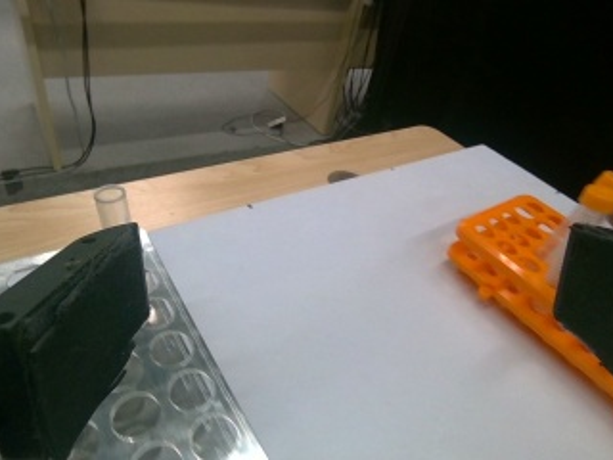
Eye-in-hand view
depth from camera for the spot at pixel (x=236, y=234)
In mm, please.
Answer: The distance between the lens and the spot at pixel (x=236, y=234) is 370 millimetres.
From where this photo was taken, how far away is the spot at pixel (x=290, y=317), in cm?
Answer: The spot at pixel (x=290, y=317) has a depth from the camera of 31.2 centimetres.
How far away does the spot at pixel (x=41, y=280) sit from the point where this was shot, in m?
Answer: In this image, the depth of the spot at pixel (x=41, y=280) is roughly 0.066 metres.
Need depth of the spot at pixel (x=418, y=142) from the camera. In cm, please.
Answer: The spot at pixel (x=418, y=142) appears at a camera distance of 62.7 centimetres.
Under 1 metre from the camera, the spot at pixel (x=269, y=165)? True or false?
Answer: true
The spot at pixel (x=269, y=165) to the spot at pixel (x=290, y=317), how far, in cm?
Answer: Straight-line distance, the spot at pixel (x=269, y=165) to the spot at pixel (x=290, y=317): 24.2 centimetres.
